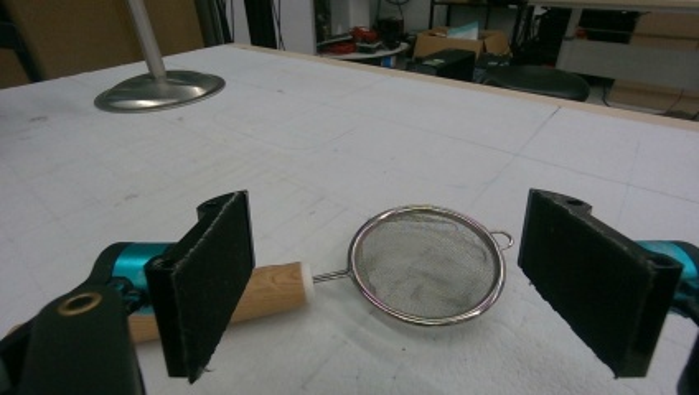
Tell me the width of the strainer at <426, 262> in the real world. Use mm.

69 mm

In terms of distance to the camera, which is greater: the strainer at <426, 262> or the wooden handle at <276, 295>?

the strainer

